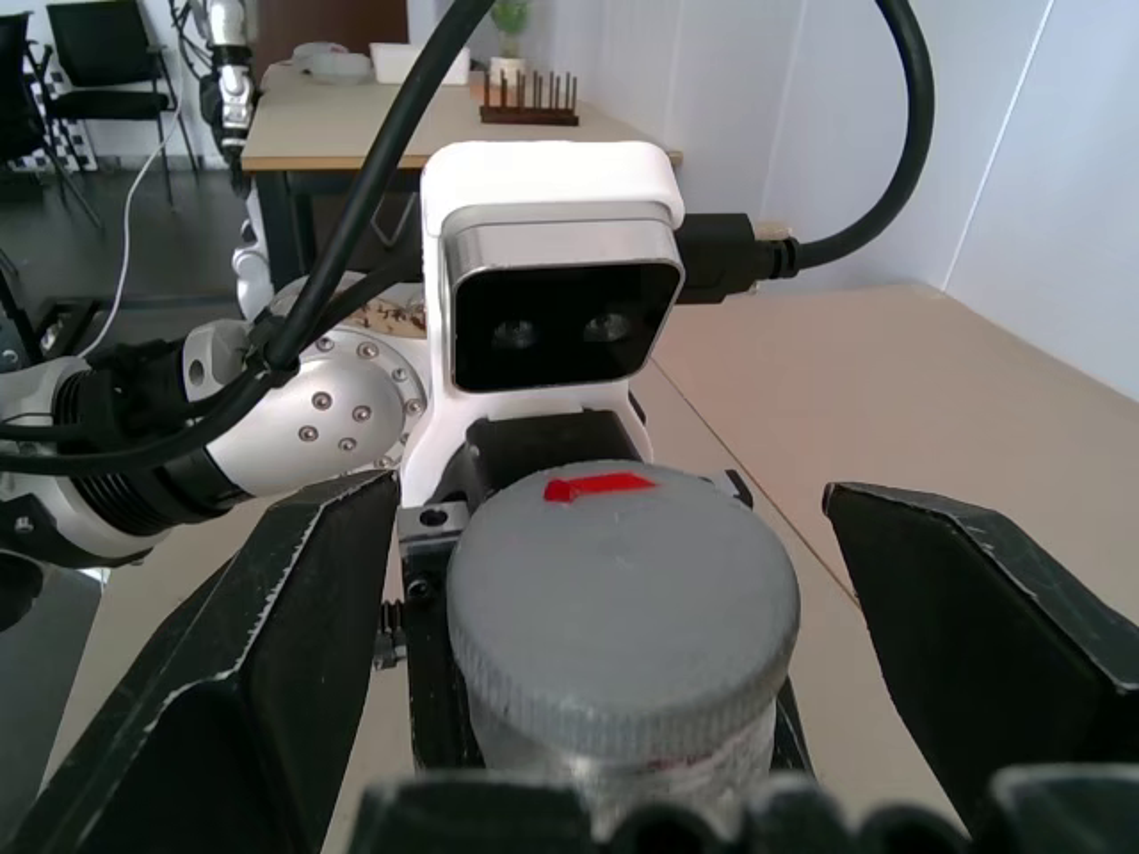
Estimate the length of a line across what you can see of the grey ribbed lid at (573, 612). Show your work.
Physical size: about 4.4 cm
Edges: (451, 612), (798, 612)
Size in pixels = 798 - 451 = 347 px
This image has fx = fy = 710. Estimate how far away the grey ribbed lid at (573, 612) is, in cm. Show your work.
Depth = focal length * physical size / size in pixels = 710 * 4.4 / 347 = 9.0 cm
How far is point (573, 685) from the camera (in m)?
0.08
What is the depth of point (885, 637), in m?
0.09
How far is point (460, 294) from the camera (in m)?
0.12
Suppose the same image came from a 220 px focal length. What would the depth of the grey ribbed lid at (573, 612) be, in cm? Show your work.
Depth = focal length * physical size / size in pixels = 220 * 4.4 / 347 = 2.8 cm
